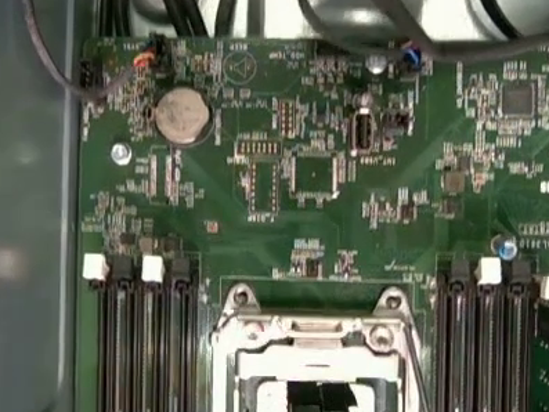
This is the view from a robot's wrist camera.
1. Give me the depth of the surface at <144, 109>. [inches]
7.9
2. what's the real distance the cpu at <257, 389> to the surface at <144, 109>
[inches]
4.3
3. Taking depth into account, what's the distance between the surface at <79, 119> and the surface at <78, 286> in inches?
2.5
